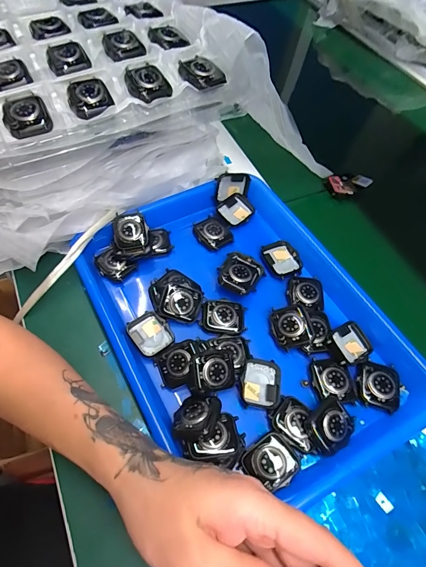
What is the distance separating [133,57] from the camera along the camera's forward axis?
0.340m

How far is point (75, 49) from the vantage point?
0.336 metres

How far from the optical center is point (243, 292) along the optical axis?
0.348m

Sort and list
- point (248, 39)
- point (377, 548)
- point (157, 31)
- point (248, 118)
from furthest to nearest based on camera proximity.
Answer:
1. point (248, 118)
2. point (157, 31)
3. point (248, 39)
4. point (377, 548)

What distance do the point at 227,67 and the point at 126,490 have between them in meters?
0.378

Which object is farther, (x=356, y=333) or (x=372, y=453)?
(x=356, y=333)

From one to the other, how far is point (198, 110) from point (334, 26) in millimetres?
590

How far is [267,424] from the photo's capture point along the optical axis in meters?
0.302

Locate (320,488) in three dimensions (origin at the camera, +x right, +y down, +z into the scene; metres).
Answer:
(0.082, 0.161, 0.260)

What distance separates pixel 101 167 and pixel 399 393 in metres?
0.363

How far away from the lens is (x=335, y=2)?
2.355ft

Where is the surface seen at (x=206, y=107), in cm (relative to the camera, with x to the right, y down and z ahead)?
(-1.0, -17.3, 33.9)

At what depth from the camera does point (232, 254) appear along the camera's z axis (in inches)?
15.01

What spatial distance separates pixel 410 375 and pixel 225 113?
12.64 inches

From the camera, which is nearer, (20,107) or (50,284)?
(20,107)

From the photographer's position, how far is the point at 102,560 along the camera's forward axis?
0.235m

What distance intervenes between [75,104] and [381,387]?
382 mm

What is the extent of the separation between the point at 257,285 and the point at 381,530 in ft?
0.774

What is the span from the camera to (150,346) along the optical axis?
1.054 ft

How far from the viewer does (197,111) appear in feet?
1.096

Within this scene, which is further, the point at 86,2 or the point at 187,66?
the point at 86,2

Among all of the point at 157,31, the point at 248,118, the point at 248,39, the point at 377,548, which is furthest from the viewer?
the point at 248,118

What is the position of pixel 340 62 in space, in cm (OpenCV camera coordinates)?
(26.5, -47.0, 77.0)
